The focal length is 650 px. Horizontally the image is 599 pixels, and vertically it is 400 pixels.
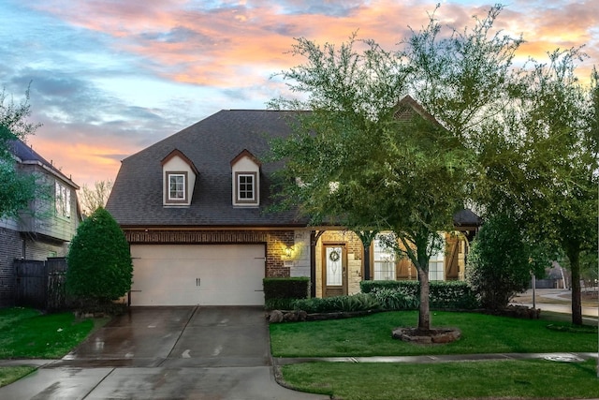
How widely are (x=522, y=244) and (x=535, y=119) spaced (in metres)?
4.72

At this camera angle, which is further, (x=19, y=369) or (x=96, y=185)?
(x=96, y=185)

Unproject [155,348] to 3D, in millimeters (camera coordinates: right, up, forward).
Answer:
(-3397, -3497, 15281)

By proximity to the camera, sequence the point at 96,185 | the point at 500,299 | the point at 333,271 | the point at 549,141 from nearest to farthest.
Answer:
the point at 549,141 → the point at 500,299 → the point at 333,271 → the point at 96,185

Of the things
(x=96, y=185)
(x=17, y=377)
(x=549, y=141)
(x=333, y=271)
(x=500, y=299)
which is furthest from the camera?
(x=96, y=185)

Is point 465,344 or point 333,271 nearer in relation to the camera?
point 465,344

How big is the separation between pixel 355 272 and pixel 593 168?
970 centimetres

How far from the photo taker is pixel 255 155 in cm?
2414

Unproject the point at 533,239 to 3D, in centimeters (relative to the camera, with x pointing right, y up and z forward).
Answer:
(658, -111, 1822)

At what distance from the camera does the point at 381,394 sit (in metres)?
10.1

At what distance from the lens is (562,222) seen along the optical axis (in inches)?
677

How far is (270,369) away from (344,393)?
268cm

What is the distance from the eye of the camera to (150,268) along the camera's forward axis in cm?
2316

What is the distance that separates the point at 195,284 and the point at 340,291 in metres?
5.45

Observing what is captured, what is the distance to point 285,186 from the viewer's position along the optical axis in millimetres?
21766

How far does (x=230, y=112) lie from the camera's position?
27.8m

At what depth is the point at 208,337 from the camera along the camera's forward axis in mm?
16719

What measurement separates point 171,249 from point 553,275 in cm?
3856

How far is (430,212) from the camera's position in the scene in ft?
49.9

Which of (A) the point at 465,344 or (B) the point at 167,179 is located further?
(B) the point at 167,179

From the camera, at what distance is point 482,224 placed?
2238cm

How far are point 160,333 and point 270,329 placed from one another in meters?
2.94

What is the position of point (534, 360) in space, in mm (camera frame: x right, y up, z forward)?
(4891, -3326, 13430)
